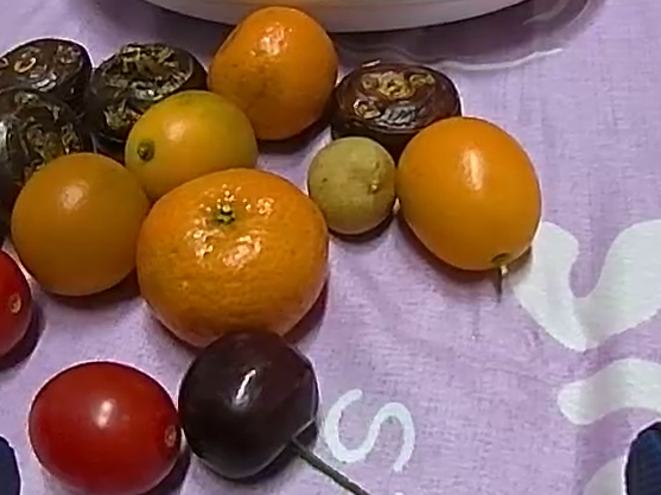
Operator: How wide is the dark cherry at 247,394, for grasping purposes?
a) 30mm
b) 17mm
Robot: a) 30mm
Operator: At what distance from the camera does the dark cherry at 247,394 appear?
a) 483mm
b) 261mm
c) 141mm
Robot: c) 141mm
